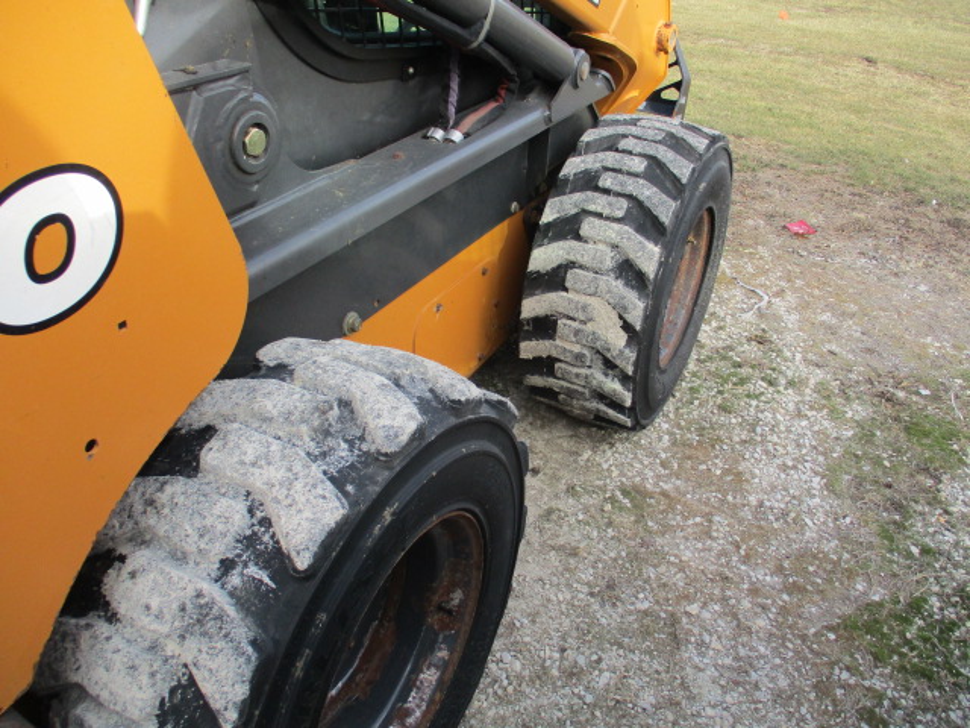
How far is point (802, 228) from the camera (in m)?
4.412
